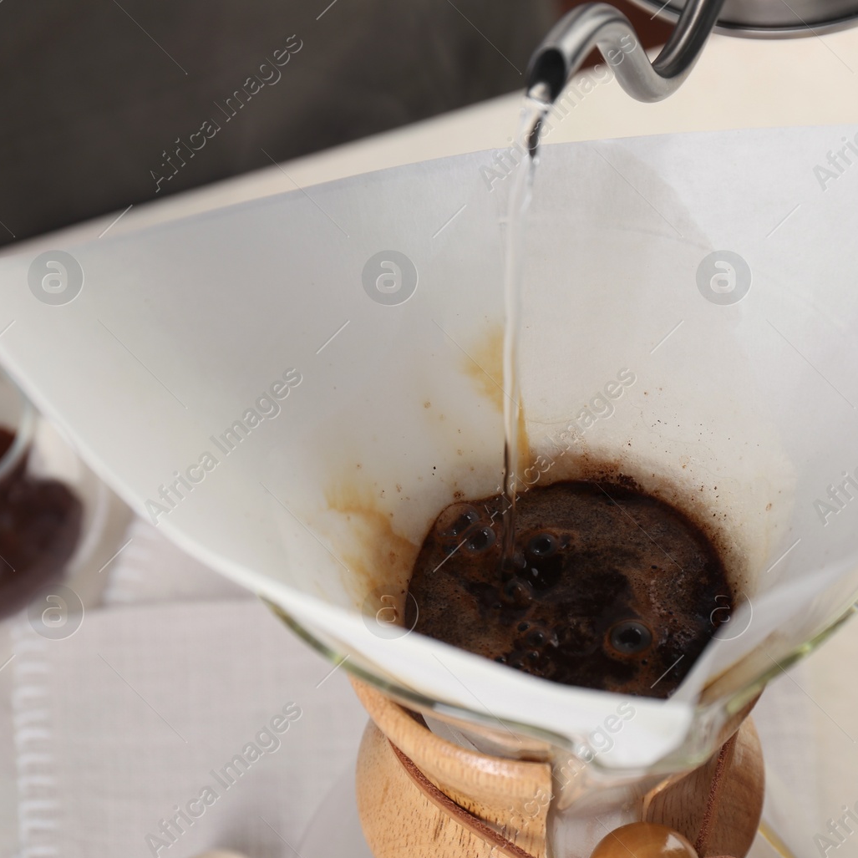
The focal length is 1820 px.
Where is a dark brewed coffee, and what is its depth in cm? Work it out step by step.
Pixel: (575, 586)
Edges: (414, 570), (733, 604)
Size in the image = √((733 - 414)² + (604 - 570)²) = 321 px
Real size ≈ 6.4 cm
Distance = focal length × real size / size in the image = 1820 × 6.4 / 321 = 36.3 cm
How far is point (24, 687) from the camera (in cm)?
47.6
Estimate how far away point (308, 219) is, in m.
0.338
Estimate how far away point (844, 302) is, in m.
0.342
